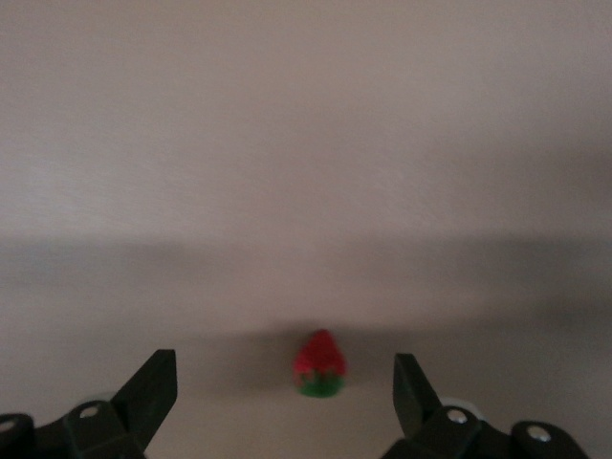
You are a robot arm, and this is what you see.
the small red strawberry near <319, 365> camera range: 8.6 inches
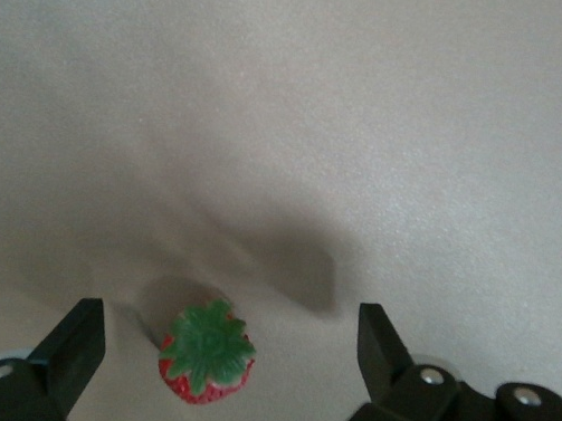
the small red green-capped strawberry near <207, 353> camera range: 5.6 inches
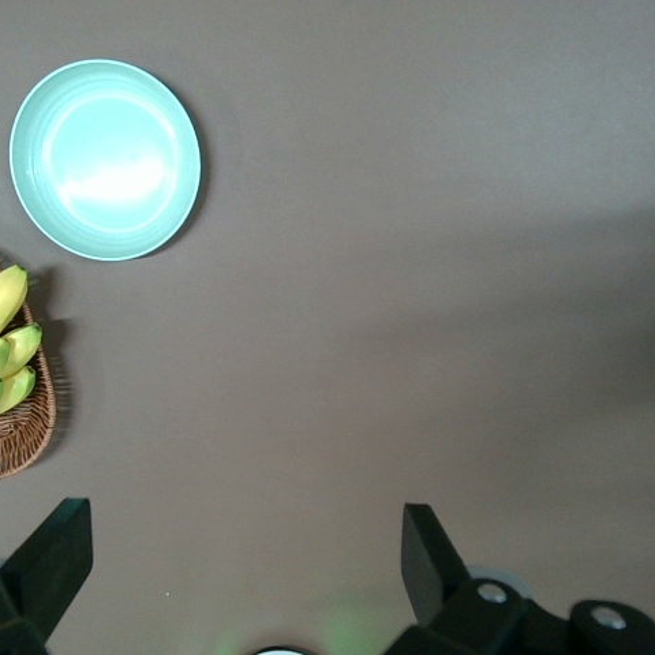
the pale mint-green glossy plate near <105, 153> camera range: 21.9 inches
